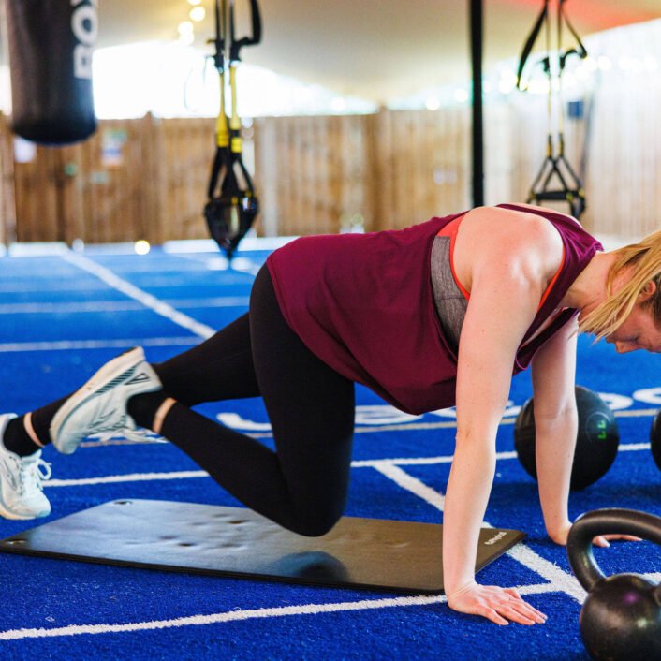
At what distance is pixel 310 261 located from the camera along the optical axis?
2.41 metres

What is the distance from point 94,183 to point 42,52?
42.4 feet

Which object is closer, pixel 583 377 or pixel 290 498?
pixel 290 498

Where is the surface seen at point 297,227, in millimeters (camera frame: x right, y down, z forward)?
(-568, -1753, 18109)

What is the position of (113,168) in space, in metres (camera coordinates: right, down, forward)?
(-3.56, -2.65, 17.41)

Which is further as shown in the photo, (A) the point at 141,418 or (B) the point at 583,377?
(B) the point at 583,377

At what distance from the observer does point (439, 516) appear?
3006mm

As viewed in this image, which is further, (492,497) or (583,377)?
(583,377)

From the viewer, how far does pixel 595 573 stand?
1925mm

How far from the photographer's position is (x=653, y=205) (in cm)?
1270

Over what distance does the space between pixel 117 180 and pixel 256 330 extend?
15.5m

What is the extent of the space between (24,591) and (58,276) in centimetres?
1035

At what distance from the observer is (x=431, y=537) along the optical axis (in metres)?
2.74

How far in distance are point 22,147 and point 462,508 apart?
16.0 meters

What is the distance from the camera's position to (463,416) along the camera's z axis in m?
2.12

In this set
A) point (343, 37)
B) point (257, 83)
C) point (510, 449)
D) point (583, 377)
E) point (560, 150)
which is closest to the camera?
point (510, 449)

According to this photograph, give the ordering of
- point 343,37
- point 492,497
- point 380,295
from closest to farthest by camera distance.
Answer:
point 380,295 < point 492,497 < point 343,37

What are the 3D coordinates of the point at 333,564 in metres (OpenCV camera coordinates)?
(0.01, 0.56, 2.54)

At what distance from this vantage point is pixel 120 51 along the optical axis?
17.1m

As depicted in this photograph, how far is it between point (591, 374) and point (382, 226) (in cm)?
1272

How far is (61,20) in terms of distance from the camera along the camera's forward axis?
4695mm

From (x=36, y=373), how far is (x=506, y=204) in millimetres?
3877

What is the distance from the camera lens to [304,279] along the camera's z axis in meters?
2.40
